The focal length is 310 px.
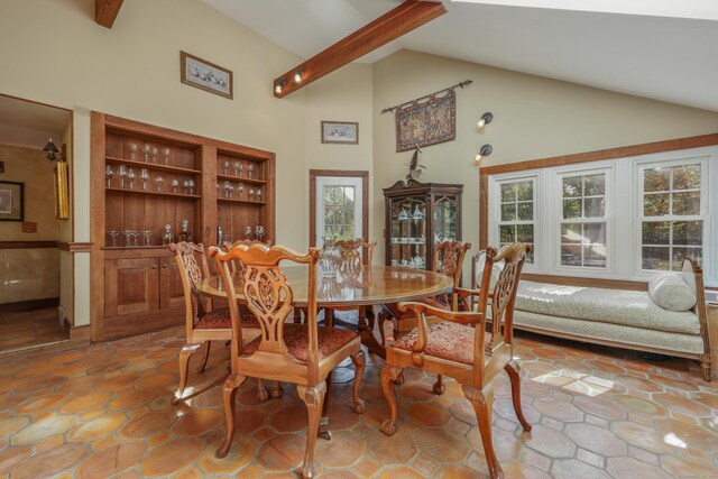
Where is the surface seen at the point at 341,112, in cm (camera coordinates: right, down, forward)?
(-29, -212, 517)

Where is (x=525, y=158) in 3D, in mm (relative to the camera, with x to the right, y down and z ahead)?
(2021, -980, 3740)

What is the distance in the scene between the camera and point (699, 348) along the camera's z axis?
2.25 m

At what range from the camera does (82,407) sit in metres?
1.85

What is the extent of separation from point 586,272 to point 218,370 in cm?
379

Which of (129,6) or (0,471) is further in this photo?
(129,6)

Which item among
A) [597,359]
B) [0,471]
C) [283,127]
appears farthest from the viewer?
[283,127]

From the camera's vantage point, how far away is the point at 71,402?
6.28ft

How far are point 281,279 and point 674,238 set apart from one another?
3805 mm

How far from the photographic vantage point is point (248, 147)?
4.26 metres

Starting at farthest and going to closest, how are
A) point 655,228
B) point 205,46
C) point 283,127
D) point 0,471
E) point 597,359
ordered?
point 283,127 → point 205,46 → point 655,228 → point 597,359 → point 0,471

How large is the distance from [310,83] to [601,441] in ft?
16.4

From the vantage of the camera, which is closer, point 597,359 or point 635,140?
point 597,359

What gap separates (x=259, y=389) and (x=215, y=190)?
9.02 ft

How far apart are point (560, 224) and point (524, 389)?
2285 millimetres

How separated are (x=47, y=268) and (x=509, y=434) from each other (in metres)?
5.89

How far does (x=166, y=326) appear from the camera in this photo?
3428 mm

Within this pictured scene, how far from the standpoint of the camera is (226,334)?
1.91m

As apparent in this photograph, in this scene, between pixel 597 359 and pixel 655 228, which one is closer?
pixel 597 359

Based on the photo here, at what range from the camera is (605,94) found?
320cm

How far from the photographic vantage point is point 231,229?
14.3 ft

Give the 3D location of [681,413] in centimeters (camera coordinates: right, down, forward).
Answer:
(187, 101, 179)

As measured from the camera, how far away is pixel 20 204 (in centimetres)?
422
